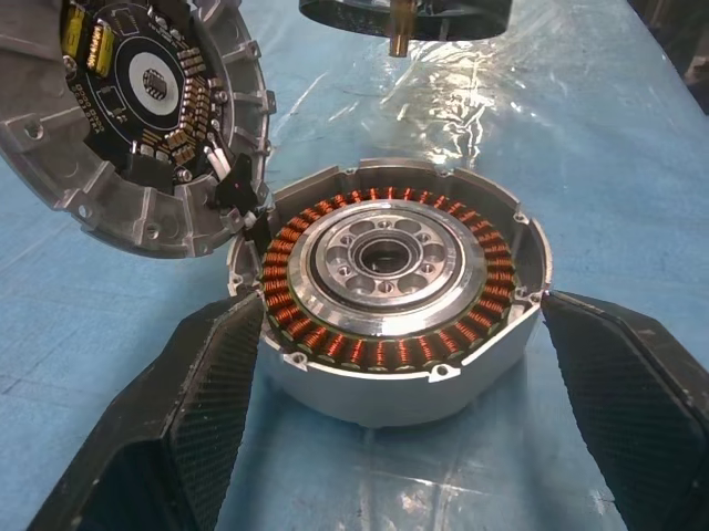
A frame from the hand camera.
distance camera the spot at (551, 329)
Answer: Roughly 9.7 cm from the viewpoint.
Judging by depth only, is the spot at (409, 82) nearer to the viewer than the spot at (255, 337)? (Y/N)
Answer: N.
For this photo, is the spot at (643, 431) or the spot at (360, 490) closer to the camera?
Answer: the spot at (643, 431)
Please verify whether the lens is less than 7.6 cm from the spot at (487, 490). (Y/N)
Answer: N.
Report the depth value at the spot at (483, 152).
Answer: Approximately 22.7 cm.
What's the spatial distance between the spot at (551, 329) and the spot at (360, 490)?
Answer: ~6.4 cm
Tell me how far it is between the spot at (409, 82) and the spot at (255, 337).
Answer: Roughly 24.6 cm in a straight line.
What is the direct line distance between the spot at (483, 152) and the spot at (487, 490)?
Answer: I get 16.8 cm.
